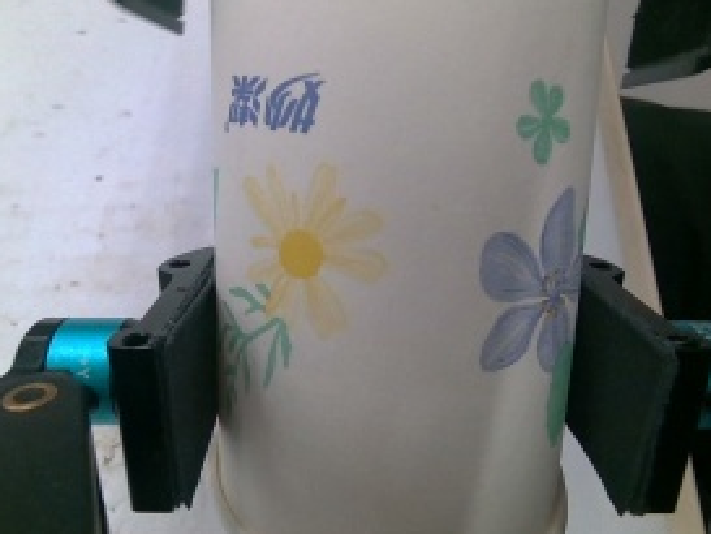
I need to know: is the cup at x=407, y=230 nearer the camera than the point at x=152, y=144 is?
Yes
please estimate depth for the point at x=701, y=204
(Unit: meters)
0.302 m
I need to know: is the point at x=418, y=451 over 0.058 m from the camera?
Yes
What is the direct line distance between the cup at x=407, y=230 and the point at x=352, y=519 (meters)?
0.041 m
Can you tell how far the point at x=582, y=488 is from the camera (meters)?
0.173 m
Is the separation between the point at x=412, y=147 and the camera under 0.04 m?
No
What depth would a depth sensor at the camera report for the point at x=352, y=519 (meters)?
0.078 m
Give me the range from the camera to the point at x=230, y=126. (Unit: meters)
0.077 m
